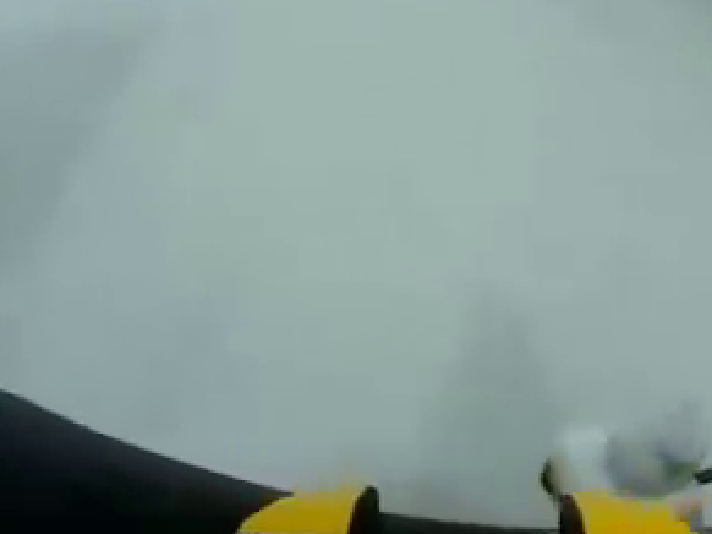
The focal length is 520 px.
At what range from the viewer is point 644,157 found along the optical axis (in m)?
0.745

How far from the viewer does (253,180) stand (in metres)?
0.662

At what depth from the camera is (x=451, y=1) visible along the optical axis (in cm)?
75.4

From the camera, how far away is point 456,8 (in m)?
0.751

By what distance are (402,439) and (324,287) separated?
0.695 feet

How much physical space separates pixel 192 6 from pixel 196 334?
482 mm

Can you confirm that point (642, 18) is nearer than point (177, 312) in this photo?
No

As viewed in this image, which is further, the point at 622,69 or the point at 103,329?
the point at 622,69

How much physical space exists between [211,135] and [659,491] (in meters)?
0.644

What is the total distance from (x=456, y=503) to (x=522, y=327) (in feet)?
0.829

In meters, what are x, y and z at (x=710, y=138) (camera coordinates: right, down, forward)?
(0.646, -0.242, 0.773)

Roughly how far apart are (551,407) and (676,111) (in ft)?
1.910

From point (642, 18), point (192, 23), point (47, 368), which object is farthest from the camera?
point (642, 18)

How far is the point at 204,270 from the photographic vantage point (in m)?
0.633

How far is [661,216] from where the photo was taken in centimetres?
72.8

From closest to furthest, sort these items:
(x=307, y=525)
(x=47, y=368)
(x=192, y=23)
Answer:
(x=307, y=525), (x=47, y=368), (x=192, y=23)

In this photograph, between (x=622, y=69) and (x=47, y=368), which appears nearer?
(x=47, y=368)

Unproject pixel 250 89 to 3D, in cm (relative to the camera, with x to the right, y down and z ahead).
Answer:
(-15.4, -24.2, 68.5)

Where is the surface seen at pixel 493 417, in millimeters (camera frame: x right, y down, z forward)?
(173, 198, 639)

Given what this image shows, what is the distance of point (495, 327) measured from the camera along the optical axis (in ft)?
2.175

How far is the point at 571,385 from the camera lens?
0.659 meters

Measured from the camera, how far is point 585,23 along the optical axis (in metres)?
0.782

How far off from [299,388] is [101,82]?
0.512 metres
